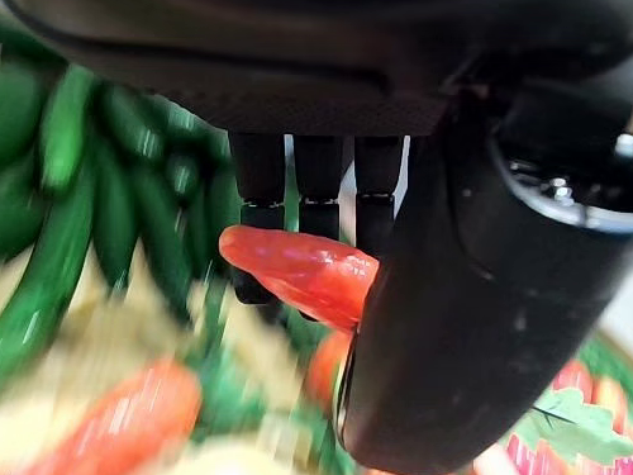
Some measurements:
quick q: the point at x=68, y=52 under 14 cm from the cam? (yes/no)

Yes

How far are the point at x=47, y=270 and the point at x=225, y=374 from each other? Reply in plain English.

It's about 12.0 cm.

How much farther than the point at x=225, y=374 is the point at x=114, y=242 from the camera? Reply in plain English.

That's about 5.5 cm.

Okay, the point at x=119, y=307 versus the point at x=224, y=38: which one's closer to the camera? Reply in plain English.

The point at x=224, y=38 is the nearer one.

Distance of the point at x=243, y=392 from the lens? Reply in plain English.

The point at x=243, y=392 sits about 23.3 cm away.

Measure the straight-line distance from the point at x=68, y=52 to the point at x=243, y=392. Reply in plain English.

Close to 21.1 cm.

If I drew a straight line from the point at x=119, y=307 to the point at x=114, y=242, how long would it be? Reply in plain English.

I'd say 5.2 cm.

